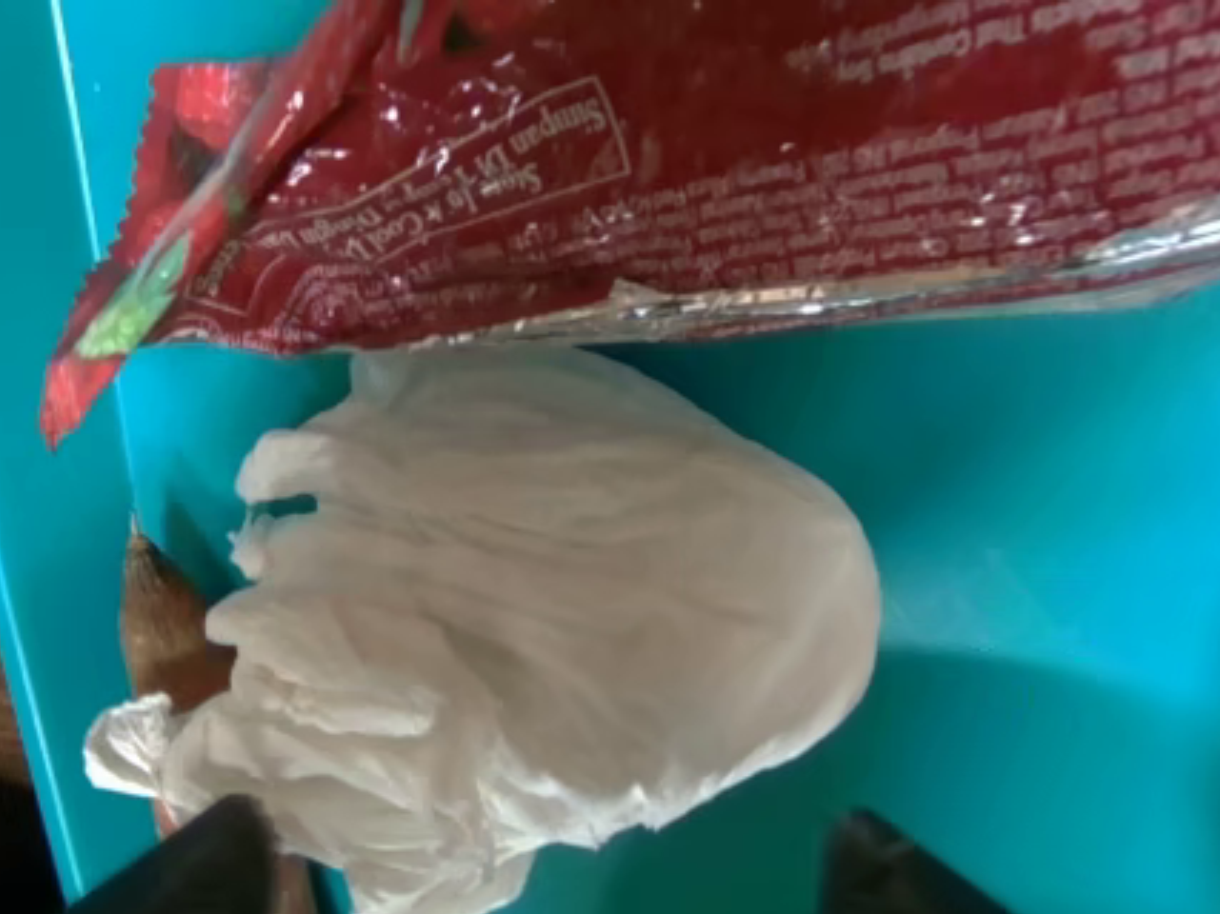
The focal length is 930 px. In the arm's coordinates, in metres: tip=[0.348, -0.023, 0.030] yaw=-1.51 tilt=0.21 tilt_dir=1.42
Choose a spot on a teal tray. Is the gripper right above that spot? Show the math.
Teal tray: at (1155, 484)
Where the gripper would land: (543, 846)
Offset right in the picture ~ 0.060 m
Offset up in the picture ~ 0.033 m
Picture right, in the arm's axes = (cos(yaw), sin(yaw)) = (cos(-1.51), sin(-1.51)) = (0.061, -0.998)
Picture up, in the arm's axes = (-sin(yaw), cos(yaw)) = (0.998, 0.061)
Move = offset right * picture right + offset up * picture up = 0.060 * (0.061, -0.998) + 0.033 * (0.998, 0.061) = (0.037, -0.058) m
New position = tip + move = (0.348, -0.023) + (0.037, -0.058) = (0.385, -0.081) m
Length of the move = sqrt(0.037**2 + (-0.058)**2) = 0.069 m
Lined up (within 0.02 m)? 0.069 >= 0.02, so no
